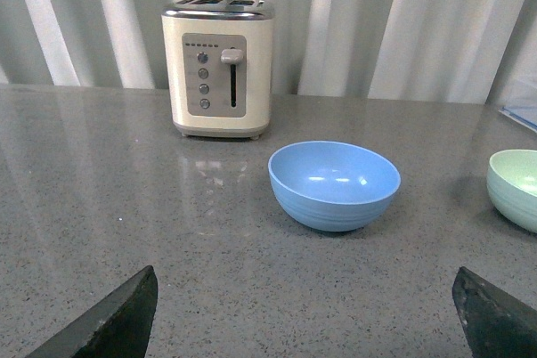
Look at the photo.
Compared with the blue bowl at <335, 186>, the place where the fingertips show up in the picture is lower.
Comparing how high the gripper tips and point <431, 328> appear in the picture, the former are higher.
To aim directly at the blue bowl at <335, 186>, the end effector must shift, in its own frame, down.
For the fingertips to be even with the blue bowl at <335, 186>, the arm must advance 30.5 centimetres.
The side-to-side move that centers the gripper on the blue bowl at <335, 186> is 7.2 centimetres right.
